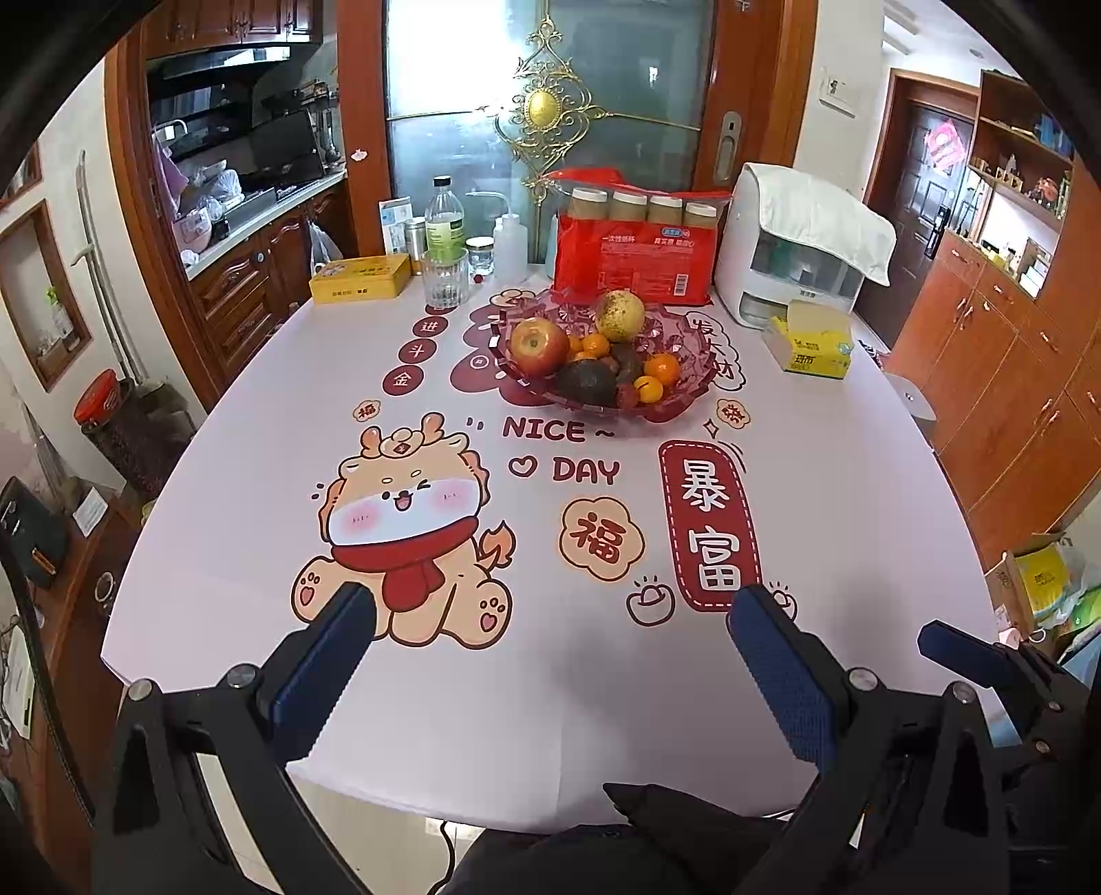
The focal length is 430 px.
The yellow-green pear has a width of 67 mm.
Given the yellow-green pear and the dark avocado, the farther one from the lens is the yellow-green pear.
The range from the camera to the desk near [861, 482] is 455 mm.
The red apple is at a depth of 457 mm.
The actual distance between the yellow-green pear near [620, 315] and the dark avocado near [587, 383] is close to 147 mm.
